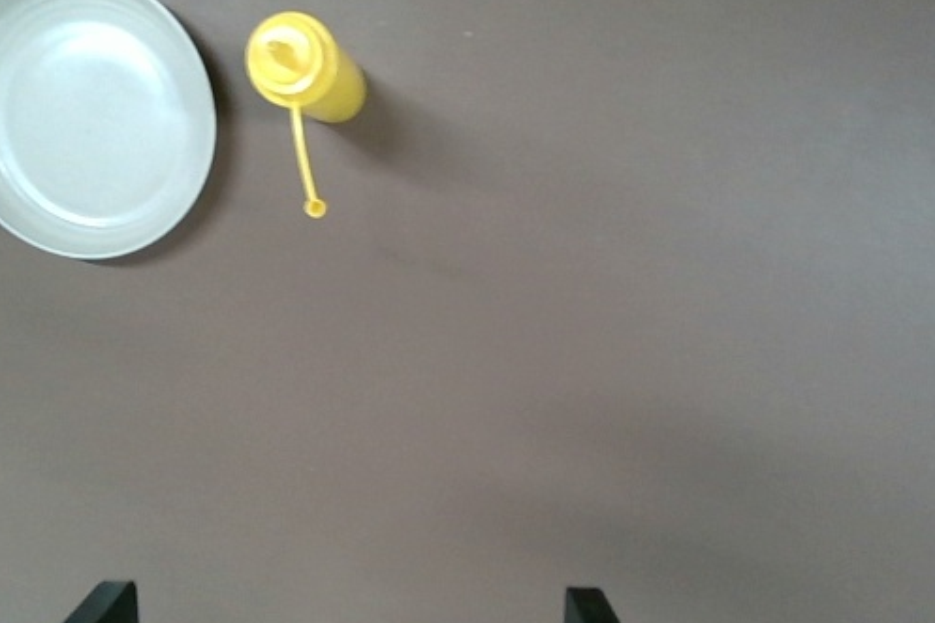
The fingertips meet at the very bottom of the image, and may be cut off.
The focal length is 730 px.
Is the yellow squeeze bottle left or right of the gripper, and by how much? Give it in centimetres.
Left by 4 centimeters.

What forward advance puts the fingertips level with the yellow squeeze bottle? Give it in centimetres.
23 centimeters.

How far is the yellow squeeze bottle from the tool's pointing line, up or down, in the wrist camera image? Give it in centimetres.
Up by 17 centimeters.

